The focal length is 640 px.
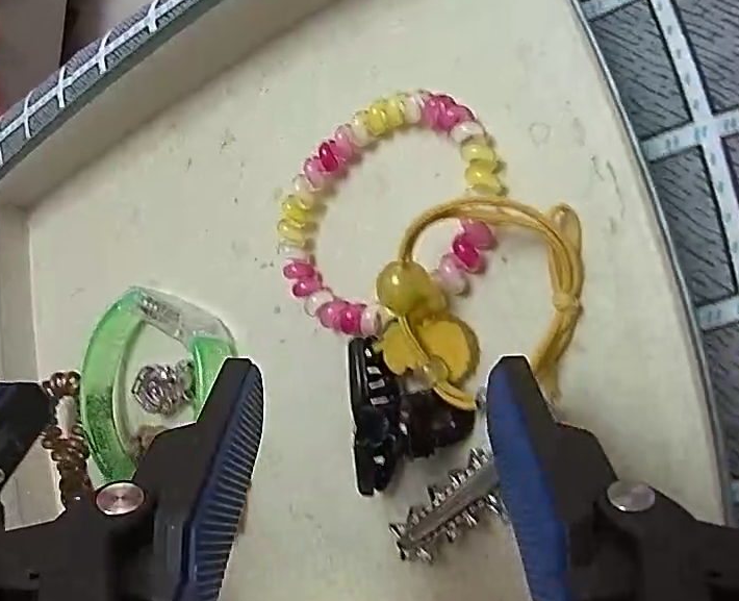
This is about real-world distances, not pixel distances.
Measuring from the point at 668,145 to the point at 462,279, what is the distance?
6.2 centimetres

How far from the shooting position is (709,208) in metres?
0.135

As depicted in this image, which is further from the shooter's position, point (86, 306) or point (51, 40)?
point (51, 40)

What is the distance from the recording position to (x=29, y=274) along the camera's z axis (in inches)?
11.77

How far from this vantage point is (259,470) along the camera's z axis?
0.202 m

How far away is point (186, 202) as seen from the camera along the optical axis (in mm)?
228

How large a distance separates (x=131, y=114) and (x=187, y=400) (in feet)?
0.382

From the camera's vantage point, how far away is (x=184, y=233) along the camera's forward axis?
0.228 m

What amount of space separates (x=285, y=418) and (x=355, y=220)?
2.56 inches

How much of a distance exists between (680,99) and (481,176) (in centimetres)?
5.5

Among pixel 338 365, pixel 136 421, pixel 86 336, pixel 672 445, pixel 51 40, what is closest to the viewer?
pixel 672 445

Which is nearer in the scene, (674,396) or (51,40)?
(674,396)

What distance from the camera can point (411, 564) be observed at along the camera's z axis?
0.172m

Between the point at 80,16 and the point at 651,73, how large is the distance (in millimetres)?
1553

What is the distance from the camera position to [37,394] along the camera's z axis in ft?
0.643

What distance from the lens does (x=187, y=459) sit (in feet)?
0.310

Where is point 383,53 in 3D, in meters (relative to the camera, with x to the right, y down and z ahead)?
(0.004, -0.075, 0.184)

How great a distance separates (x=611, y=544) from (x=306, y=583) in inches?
5.40

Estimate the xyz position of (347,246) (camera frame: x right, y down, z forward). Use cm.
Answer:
(-0.7, -1.6, 18.7)

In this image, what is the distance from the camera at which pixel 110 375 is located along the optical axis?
0.767ft

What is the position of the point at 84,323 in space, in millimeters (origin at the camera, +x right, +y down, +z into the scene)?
(-125, 13, 263)

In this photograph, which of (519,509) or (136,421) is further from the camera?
(136,421)

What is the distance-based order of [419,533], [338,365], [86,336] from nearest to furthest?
[419,533]
[338,365]
[86,336]
